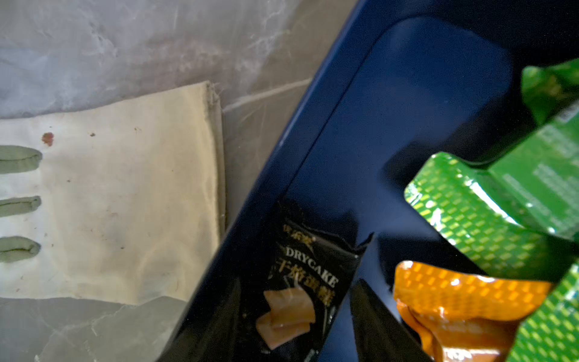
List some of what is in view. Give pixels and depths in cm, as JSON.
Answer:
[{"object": "cream glove", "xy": [109, 187], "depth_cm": 14.3}]

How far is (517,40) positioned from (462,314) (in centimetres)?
11.0

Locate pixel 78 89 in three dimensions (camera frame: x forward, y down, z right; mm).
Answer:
(157, -63, -166)

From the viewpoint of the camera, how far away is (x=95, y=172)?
146 millimetres

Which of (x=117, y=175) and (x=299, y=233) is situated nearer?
(x=299, y=233)

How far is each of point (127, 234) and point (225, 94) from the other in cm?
11.3

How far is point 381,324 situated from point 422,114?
0.087 metres

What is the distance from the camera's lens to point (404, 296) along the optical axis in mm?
90

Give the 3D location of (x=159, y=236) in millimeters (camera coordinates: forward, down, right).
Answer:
(133, 38, -87)

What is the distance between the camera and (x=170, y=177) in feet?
0.430

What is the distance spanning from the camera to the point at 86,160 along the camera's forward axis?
0.147 m

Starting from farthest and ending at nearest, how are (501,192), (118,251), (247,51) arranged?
1. (118,251)
2. (247,51)
3. (501,192)

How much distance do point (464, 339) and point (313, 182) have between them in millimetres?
88

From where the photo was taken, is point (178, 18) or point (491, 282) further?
point (178, 18)

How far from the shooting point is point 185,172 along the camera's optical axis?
0.420 feet

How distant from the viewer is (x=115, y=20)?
0.146 m

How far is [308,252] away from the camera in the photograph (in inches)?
3.69

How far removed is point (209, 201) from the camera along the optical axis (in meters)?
0.122
